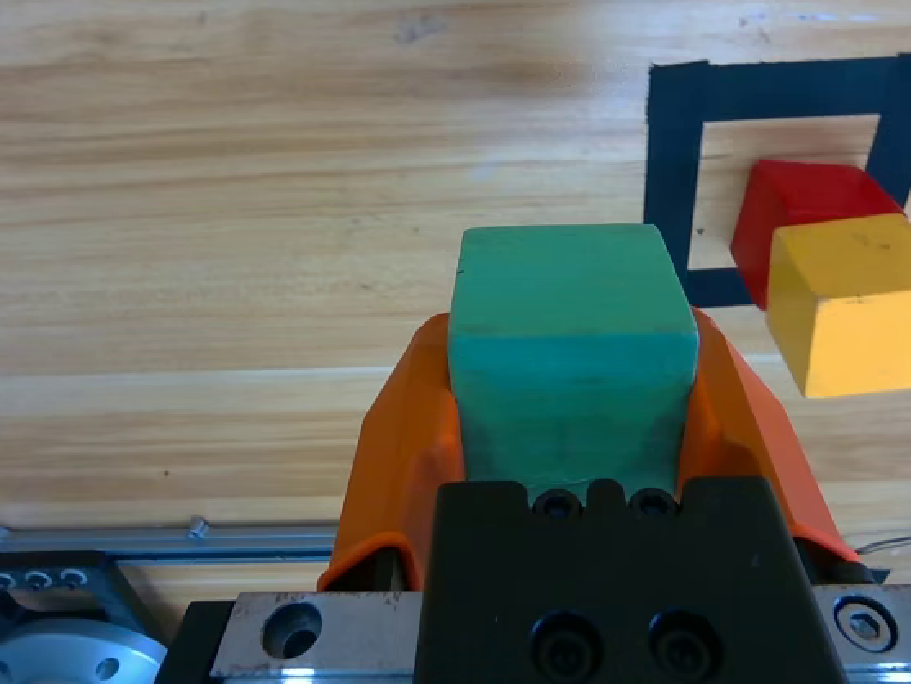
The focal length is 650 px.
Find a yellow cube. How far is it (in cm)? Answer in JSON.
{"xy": [862, 295], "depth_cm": 17.5}
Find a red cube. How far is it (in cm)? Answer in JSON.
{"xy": [787, 193], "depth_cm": 21.6}
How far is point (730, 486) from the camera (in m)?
0.08
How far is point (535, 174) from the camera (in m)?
0.24
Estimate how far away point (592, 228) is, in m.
0.13
